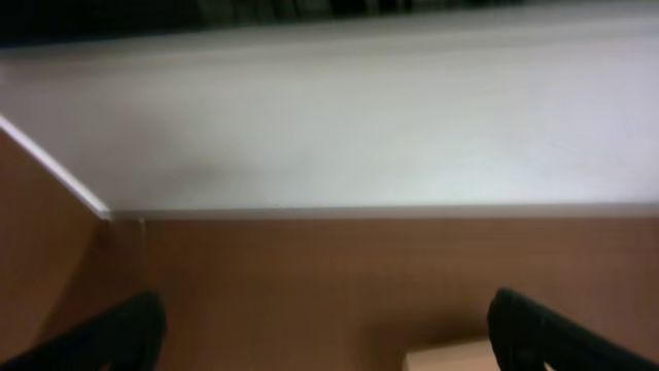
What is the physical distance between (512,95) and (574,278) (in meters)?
0.362

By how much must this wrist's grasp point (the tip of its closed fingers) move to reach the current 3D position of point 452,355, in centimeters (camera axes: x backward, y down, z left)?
(-35.1, 19.2, -16.4)

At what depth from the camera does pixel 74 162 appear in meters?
0.683

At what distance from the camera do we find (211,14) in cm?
46.6

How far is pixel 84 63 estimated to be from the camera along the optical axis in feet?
1.628

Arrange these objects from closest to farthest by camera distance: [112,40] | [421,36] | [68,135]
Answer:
[421,36] < [112,40] < [68,135]

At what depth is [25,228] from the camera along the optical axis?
0.642m

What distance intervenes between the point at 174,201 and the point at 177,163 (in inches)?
5.76

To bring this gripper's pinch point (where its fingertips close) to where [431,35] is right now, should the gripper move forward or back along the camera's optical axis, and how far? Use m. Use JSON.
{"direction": "forward", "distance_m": 0.335}

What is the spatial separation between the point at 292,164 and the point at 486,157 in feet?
1.174

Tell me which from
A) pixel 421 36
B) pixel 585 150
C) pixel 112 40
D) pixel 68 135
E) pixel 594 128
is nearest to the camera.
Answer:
pixel 421 36

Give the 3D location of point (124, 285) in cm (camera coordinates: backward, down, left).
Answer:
(-68.2, 20.4, 42.6)

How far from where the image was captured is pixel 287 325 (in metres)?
0.598

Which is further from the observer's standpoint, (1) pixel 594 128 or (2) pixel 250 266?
(2) pixel 250 266

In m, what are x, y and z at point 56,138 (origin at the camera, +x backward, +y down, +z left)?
(-0.631, -0.092, 0.525)

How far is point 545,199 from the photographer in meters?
0.690

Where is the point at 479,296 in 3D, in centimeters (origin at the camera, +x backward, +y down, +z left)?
(-59.5, 19.6, -26.5)

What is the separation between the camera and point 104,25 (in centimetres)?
49.4

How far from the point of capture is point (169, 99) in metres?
0.539

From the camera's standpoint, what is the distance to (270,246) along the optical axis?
705 millimetres

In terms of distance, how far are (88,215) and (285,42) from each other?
67.4 cm

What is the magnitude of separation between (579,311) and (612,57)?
0.406 meters

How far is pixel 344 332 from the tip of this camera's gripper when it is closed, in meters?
0.533

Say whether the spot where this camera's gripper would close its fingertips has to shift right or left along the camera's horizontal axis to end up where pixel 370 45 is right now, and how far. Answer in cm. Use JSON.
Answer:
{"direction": "right", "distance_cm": 5.4}

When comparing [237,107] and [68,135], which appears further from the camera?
[68,135]

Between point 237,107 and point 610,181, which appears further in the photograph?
point 610,181

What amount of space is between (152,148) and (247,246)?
0.882 feet
